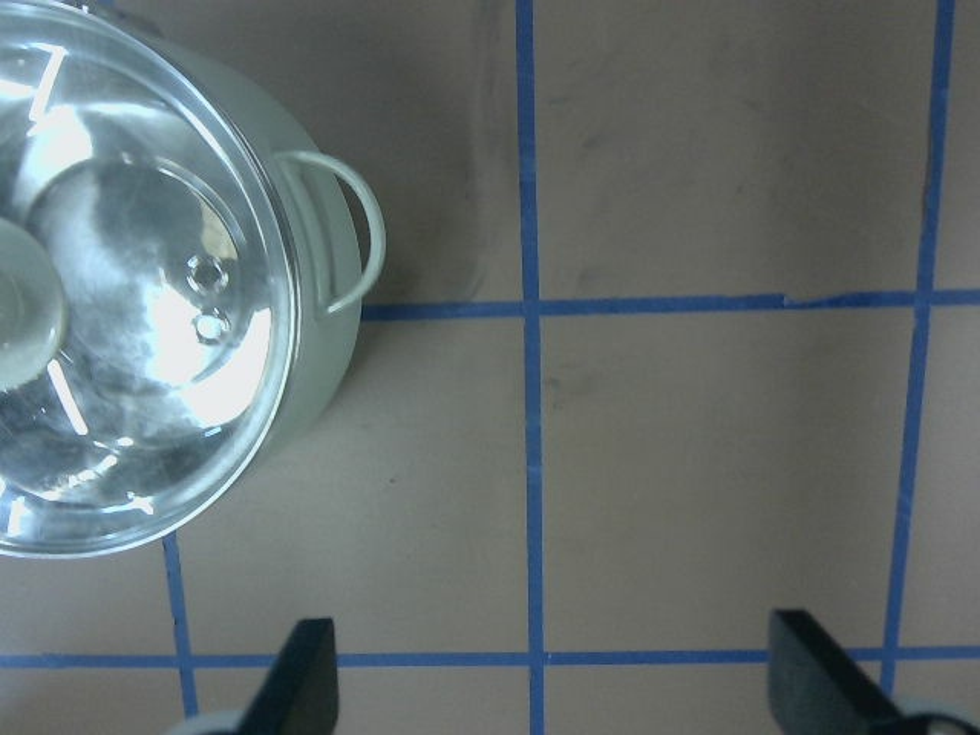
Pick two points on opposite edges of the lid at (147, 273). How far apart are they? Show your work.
Real size ≈ 21.7 cm
Endpoints: (147, 48), (147, 539)
Size in pixels = 539 - 48 = 491 px
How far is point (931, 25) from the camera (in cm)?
39.8
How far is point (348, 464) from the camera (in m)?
0.460
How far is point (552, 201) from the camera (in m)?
0.424
